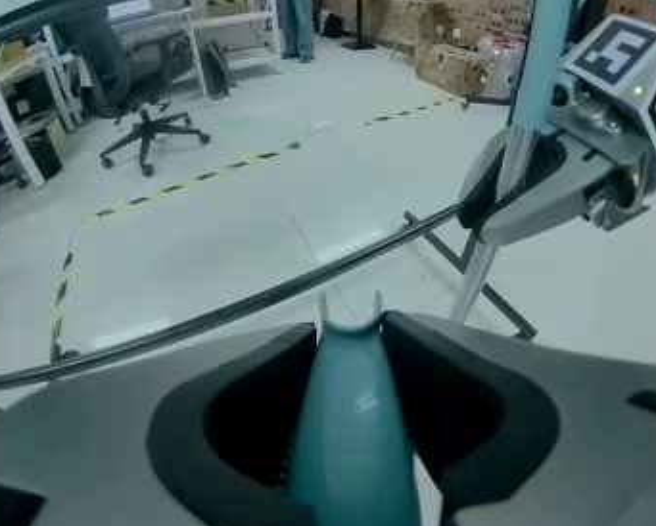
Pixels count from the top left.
What's the depth to the point at (305, 20)?
(A) 4.30 metres
(B) 2.34 metres
Answer:
(B)
Please determine how far apart the point at (587, 114) and the point at (238, 62) are.
(A) 1.88 metres
(B) 2.96 metres
Answer:
(B)
Please estimate how far the point at (305, 20) lies from the point at (236, 200).
(A) 1.70 metres
(B) 2.53 metres
Answer:
(B)
How far off is the point at (236, 200) from whoever took this picture?
(A) 1.23 metres
(B) 0.75 metres
Answer:
(A)
In this picture, how far from the camera is the point at (238, 62)?
(A) 2.25 metres
(B) 3.74 metres
Answer:
(A)
dist the point at (223, 252) to the point at (142, 279)?
(A) 0.31 metres
(B) 0.45 metres
(C) 0.64 metres
Answer:
(A)
